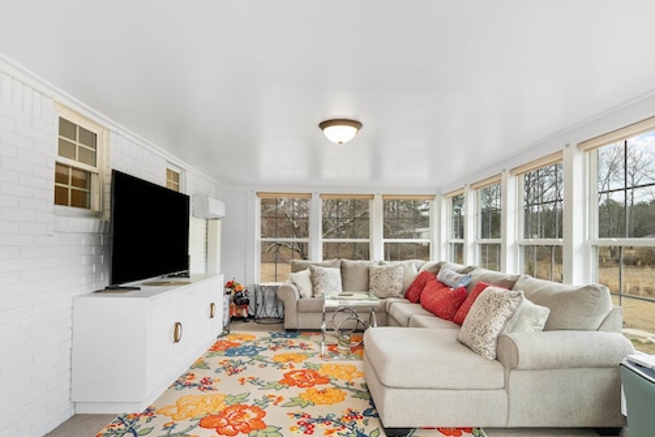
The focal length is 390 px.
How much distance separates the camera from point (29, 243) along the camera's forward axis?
2.37 meters

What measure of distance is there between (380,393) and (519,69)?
2.13 metres

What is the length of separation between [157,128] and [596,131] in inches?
143

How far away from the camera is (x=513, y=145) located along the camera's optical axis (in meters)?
3.93

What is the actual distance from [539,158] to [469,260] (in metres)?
2.12

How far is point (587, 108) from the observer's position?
2.85m

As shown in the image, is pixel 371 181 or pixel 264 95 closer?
pixel 264 95

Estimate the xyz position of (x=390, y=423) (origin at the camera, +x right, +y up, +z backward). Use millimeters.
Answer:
(399, -1290, -2364)

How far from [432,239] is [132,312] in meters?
5.26

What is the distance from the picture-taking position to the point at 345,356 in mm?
4065

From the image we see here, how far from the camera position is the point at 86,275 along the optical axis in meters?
2.92

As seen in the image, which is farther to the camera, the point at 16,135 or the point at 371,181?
the point at 371,181

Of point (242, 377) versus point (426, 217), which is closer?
point (242, 377)

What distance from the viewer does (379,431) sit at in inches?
96.5

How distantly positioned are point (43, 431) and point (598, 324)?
367 centimetres

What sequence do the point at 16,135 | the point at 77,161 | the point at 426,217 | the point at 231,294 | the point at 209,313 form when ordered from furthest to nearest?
1. the point at 426,217
2. the point at 231,294
3. the point at 209,313
4. the point at 77,161
5. the point at 16,135

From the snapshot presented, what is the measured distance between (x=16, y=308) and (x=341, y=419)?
6.91 feet

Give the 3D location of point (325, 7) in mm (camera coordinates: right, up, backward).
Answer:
(-6, 861, -1637)

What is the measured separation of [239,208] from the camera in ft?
21.7

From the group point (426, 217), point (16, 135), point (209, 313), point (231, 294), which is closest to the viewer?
point (16, 135)

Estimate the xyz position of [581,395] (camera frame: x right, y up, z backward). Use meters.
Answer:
(1.62, -1.13, -2.38)

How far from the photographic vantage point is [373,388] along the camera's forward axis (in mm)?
2696

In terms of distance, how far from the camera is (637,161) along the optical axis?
9.27 feet
